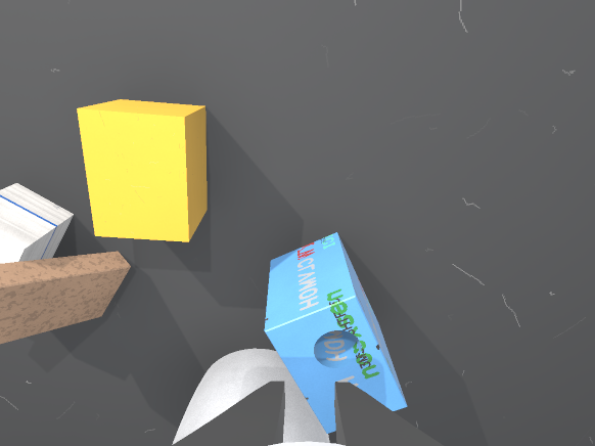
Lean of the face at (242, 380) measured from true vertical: 6 deg
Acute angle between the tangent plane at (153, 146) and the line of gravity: 90 deg
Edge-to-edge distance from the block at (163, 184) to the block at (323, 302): 4.6 centimeters
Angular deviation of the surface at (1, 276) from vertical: 0 deg
